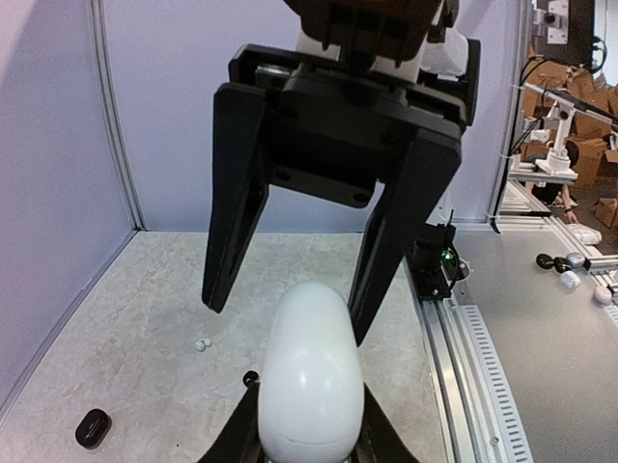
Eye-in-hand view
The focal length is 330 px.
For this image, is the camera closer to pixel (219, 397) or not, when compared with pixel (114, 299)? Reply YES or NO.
YES
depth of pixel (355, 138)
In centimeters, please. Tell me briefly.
12.2cm from the camera.
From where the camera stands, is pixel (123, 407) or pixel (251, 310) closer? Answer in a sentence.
It's pixel (123, 407).
